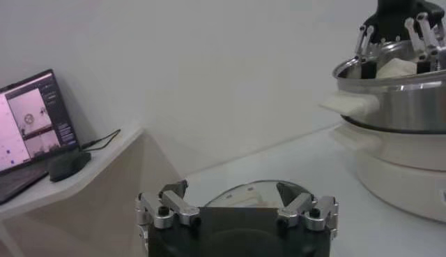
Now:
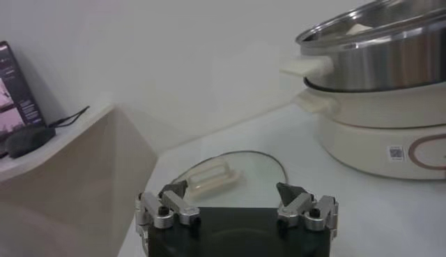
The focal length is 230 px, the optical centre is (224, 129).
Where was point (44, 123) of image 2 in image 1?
[78, 145]
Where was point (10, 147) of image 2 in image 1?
[52, 171]
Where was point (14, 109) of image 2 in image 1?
[52, 131]
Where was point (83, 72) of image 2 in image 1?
[117, 97]
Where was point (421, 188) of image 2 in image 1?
out of view
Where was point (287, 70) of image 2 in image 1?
[327, 107]
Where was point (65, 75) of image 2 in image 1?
[99, 100]
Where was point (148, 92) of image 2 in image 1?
[176, 117]
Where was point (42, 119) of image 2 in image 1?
[76, 141]
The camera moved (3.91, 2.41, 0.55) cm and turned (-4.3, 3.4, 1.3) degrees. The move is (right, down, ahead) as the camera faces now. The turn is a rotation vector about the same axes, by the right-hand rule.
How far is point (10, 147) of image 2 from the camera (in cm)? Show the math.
In image 1: (52, 171)
Lens distortion: small
Corrected for the turn = (52, 171) rotated by (4.3, -3.4, -1.3) degrees = (33, 159)
Shift in x = 33 − 10 = 23 px
Pixels from centre = 33 − 224 = -191 px
Depth = (focal length × move right − pixels from centre × move ahead) ÷ shift = (230 × 3.91 − (-191) × 0.55) ÷ 23 = (899.3 − (-105.05)) ÷ 23 = 1004.35 ÷ 23 = 43.7 cm
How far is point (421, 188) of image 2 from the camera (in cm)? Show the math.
In image 1: out of view, so can't triangulate
Estimated depth ≈ 30.6 cm
